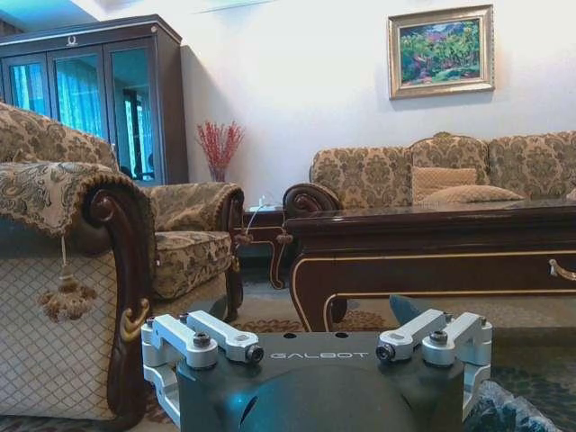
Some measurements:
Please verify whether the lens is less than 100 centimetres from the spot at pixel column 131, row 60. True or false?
false
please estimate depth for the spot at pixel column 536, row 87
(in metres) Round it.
roughly 2.75 metres
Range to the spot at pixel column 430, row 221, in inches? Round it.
roughly 33 inches
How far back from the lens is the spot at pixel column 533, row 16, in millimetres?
roughly 2729 millimetres
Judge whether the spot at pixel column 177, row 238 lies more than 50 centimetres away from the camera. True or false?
true
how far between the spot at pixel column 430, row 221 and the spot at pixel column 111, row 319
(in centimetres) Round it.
roughly 82 centimetres
